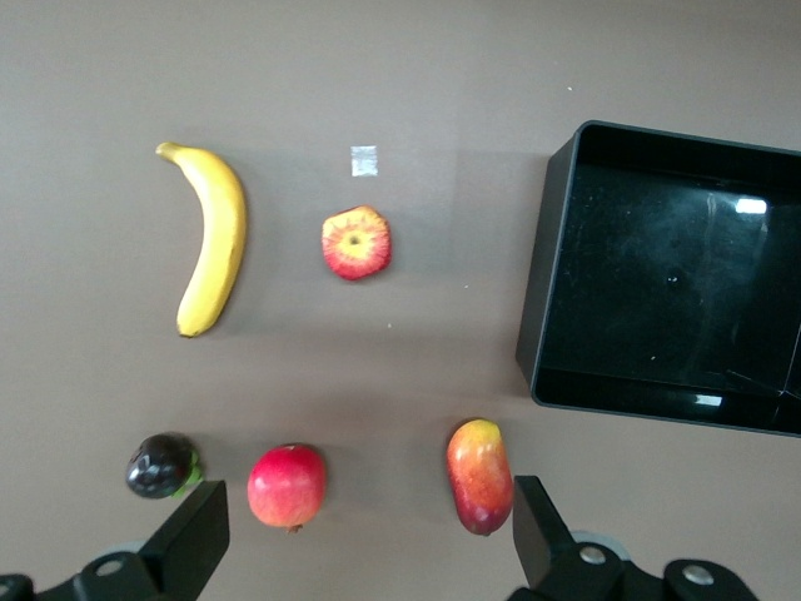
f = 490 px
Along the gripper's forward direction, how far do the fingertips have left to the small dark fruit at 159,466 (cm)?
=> ~30.0 cm.
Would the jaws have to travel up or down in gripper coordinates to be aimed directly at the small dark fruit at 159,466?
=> Down.
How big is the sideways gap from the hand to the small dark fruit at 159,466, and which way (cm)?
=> 23.1 cm left.
